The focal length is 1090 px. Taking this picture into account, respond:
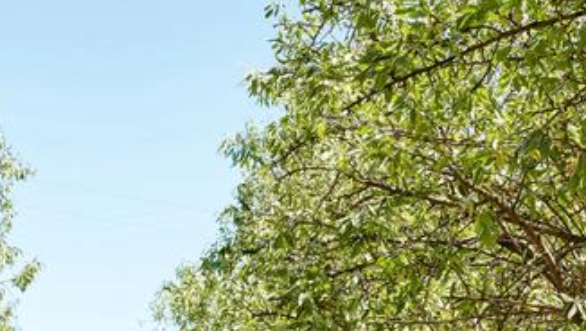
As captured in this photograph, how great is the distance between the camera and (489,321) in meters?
9.85

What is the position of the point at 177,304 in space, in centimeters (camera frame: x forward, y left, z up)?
(2683, 286, -343)

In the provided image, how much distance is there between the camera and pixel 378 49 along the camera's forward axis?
6510 mm

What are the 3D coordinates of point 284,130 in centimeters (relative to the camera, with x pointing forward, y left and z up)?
(1092, 8, 35)

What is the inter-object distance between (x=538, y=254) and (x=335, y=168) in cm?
175

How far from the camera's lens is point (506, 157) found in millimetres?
6499

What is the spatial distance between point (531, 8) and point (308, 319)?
277 centimetres

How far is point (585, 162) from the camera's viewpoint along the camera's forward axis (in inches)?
233

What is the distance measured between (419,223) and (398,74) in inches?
94.4

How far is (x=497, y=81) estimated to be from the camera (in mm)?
7946

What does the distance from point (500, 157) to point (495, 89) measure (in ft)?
6.00

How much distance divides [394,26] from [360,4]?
13.8 inches

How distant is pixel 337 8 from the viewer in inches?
305

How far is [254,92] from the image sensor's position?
33.0 ft

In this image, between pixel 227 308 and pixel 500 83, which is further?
pixel 227 308

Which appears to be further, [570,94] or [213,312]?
[213,312]

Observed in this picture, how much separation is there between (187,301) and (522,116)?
59.3 feet

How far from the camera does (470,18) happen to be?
5.93m

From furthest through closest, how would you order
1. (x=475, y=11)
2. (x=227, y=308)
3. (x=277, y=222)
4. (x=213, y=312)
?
1. (x=213, y=312)
2. (x=227, y=308)
3. (x=277, y=222)
4. (x=475, y=11)

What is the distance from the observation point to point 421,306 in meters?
8.06

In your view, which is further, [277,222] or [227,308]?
[227,308]

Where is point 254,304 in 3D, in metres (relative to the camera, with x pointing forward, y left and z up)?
(15.03, 0.53, -1.91)

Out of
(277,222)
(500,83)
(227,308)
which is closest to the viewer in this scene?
(500,83)
